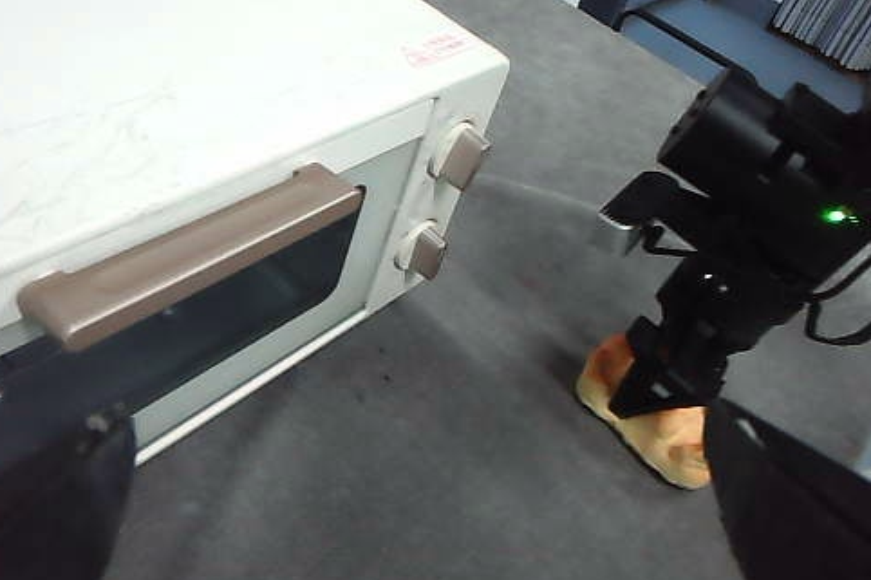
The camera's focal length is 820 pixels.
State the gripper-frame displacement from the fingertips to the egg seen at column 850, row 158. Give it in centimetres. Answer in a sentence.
I'd need a view that shows the egg, and this one doesn't.

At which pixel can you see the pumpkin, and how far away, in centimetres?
The camera can't see the pumpkin from here.

Any bread in view? Return a boolean.
true

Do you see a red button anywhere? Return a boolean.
false

